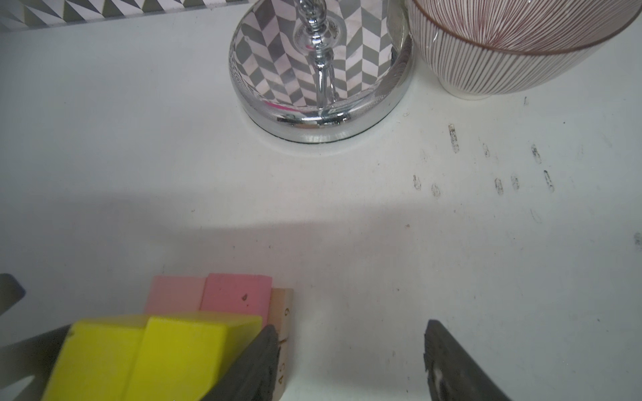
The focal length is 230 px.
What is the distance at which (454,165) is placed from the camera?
6.00 inches

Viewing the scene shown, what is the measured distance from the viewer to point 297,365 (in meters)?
0.123

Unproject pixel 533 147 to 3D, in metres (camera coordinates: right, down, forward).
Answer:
(0.127, -0.043, 0.152)

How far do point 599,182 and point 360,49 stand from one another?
17.8 cm

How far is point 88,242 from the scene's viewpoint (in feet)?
0.521

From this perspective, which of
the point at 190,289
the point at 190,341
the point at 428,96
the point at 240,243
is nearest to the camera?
the point at 190,341

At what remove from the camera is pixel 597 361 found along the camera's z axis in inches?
4.42

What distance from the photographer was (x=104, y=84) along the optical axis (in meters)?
0.211

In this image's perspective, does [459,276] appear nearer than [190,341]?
No

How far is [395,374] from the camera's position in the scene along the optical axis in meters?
0.118

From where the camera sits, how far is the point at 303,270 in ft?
0.457

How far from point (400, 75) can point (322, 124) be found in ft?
0.213

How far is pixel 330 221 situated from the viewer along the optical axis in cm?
14.8

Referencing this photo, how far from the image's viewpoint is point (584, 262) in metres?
0.127

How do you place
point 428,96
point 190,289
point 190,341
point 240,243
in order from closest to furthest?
point 190,341 < point 190,289 < point 240,243 < point 428,96

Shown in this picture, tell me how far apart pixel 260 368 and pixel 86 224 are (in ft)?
0.616

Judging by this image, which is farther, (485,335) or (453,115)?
(453,115)

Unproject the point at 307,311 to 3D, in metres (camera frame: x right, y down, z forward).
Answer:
(-0.022, 0.054, 0.131)

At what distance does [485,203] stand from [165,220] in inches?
8.58

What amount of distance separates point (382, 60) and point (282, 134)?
89mm

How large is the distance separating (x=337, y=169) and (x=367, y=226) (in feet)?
0.146

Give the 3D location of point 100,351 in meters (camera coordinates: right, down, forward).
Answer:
(-0.087, 0.046, 0.079)

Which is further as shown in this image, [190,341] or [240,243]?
[240,243]
